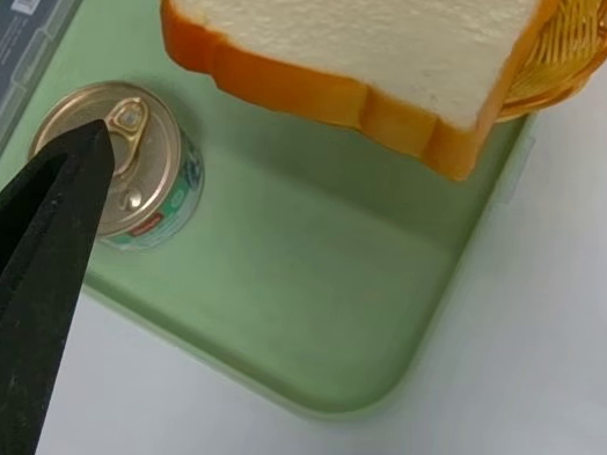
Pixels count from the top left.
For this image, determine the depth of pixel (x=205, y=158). About 33.3 cm
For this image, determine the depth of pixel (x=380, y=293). About 30.4 cm
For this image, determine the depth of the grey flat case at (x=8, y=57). About 35.0 cm
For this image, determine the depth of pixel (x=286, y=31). About 25.2 cm
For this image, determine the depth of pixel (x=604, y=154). About 30.0 cm
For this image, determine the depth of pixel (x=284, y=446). About 29.8 cm
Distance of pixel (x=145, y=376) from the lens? About 31.6 cm
